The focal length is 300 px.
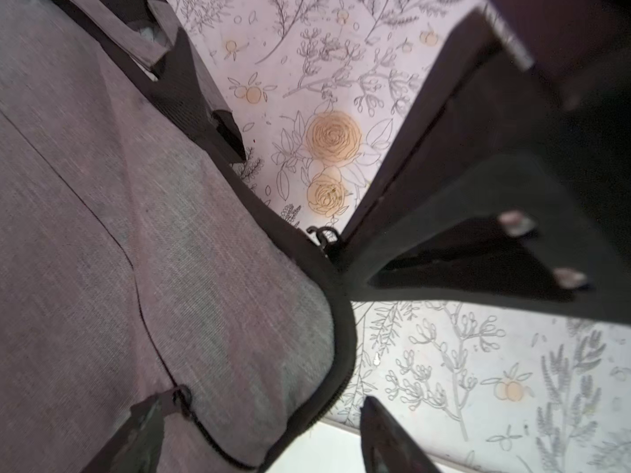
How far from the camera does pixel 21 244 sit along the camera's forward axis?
122mm

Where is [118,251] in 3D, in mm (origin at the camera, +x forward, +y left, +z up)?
(122, 89, -6)

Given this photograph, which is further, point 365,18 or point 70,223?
point 365,18

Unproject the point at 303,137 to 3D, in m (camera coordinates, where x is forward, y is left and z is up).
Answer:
(0.207, 0.010, 0.064)

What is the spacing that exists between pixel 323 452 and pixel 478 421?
0.094 metres

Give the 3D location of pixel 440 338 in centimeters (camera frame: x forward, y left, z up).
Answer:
(19.9, -7.5, -5.9)

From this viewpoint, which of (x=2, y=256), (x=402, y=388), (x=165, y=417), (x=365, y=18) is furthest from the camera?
(x=365, y=18)

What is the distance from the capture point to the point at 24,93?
0.118m

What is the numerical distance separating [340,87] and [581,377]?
0.748 feet

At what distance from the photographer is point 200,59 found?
0.669 ft

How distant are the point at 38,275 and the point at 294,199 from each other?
14.3 centimetres

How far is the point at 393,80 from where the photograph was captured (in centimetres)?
22.3

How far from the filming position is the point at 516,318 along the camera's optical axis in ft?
0.685

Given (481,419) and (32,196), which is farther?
(481,419)

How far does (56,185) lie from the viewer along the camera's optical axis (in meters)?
0.129

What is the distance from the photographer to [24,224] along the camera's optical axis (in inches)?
4.95

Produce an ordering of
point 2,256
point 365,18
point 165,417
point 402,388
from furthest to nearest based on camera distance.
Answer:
point 365,18 > point 402,388 > point 2,256 > point 165,417

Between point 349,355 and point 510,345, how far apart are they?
0.510 feet

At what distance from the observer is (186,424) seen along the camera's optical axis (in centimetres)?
10.0

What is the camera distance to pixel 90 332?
0.116 meters

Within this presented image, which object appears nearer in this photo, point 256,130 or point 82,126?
point 82,126

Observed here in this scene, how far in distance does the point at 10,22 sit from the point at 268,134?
14.3 cm
